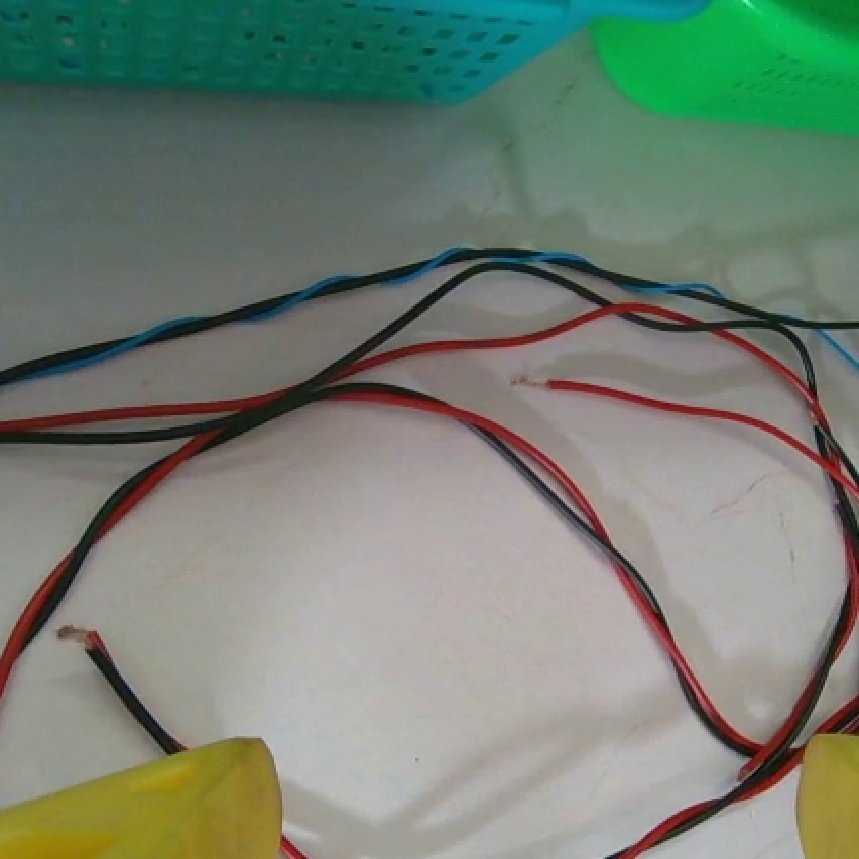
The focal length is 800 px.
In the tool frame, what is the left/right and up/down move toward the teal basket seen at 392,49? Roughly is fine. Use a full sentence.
Aiming the tool tip at the teal basket seen at 392,49 without moving forward requires 4 centimeters left and 9 centimeters up.
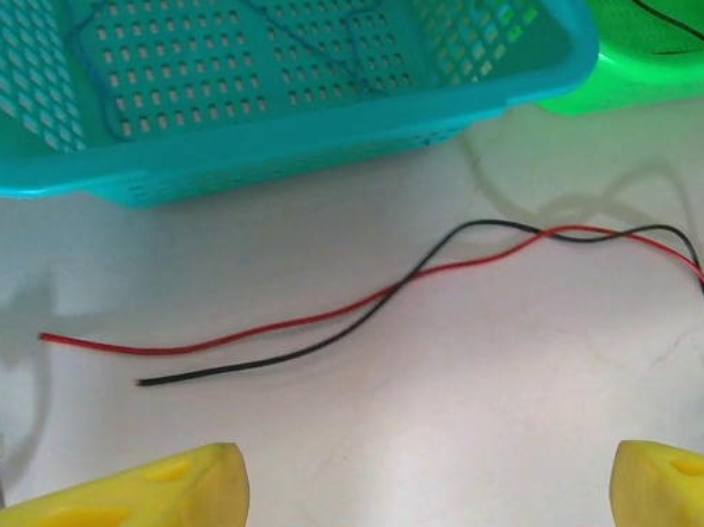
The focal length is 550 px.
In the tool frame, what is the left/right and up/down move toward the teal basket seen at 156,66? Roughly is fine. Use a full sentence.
Aiming the tool tip at the teal basket seen at 156,66 without moving forward requires 15 centimeters left and 4 centimeters up.
